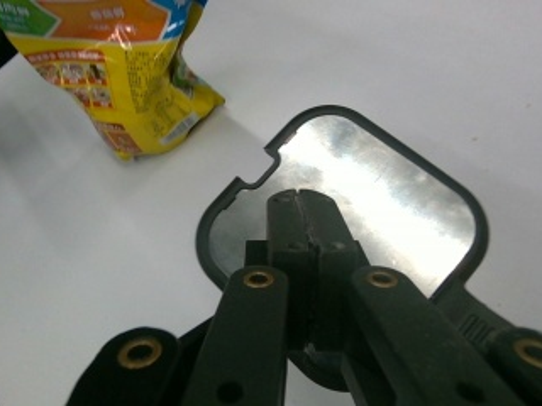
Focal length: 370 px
[INFO] camera depth of the lid at pixel (383, 193) (inches): 8.6
[INFO] pixel (83, 317) distance from viewpoint (inches): 9.7
[INFO] pixel (388, 66) camera range (inches): 10.2
[INFO] distance from camera to pixel (412, 230) (inches): 8.0
[INFO] pixel (473, 271) depth estimate (inches): 7.3
